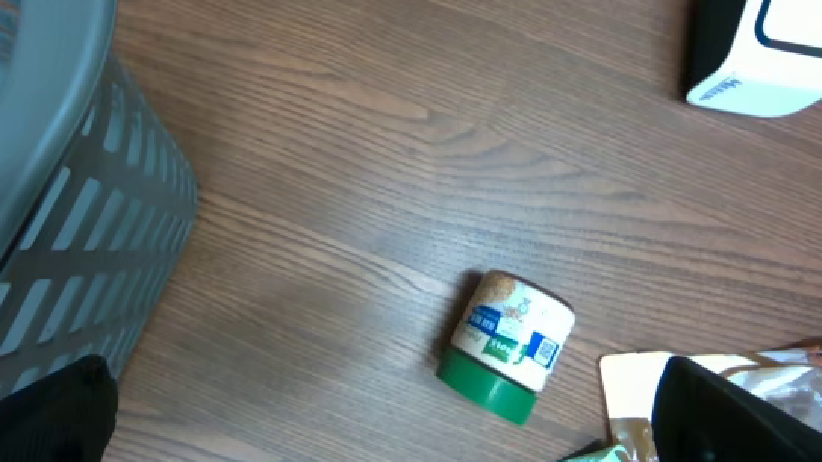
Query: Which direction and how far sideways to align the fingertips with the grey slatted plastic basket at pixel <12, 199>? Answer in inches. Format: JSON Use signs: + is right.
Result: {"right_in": -2.8}
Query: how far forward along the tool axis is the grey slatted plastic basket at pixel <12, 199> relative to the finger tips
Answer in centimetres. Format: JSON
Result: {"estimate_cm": 2.0}
